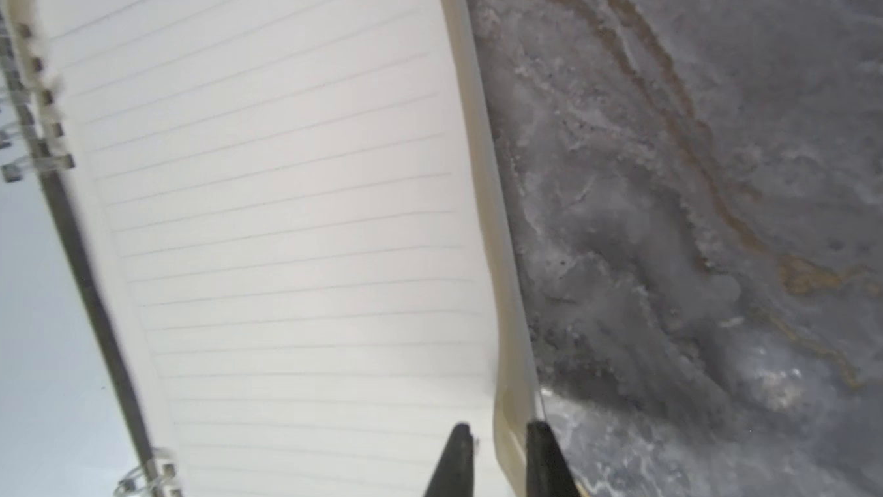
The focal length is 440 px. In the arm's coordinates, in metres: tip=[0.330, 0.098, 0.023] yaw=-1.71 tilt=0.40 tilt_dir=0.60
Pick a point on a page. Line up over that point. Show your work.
Page: at (243, 35)
Where the gripper would land: (525, 406)
Gap right in the picture: about -0.073 m
Gap up in the picture: about 0.086 m
Picture right, in the arm's axes = (cos(yaw), sin(yaw)) = (cos(-1.71), sin(-1.71)) = (-0.139, -0.990)
Picture up, in the arm's axes = (-sin(yaw), cos(yaw)) = (0.990, -0.139)
Move = gap right * picture right + gap up * picture up = -0.073 * (-0.139, -0.990) + 0.086 * (0.990, -0.139) = (0.095, 0.060) m
Target = tip + move = (0.330, 0.098) + (0.095, 0.060) = (0.425, 0.158) m
Distance to move = sqrt(0.095^2 + 0.060^2) = 0.112 m
Lined up before moving (within 0.02 m)? 0.112 >= 0.02, so no
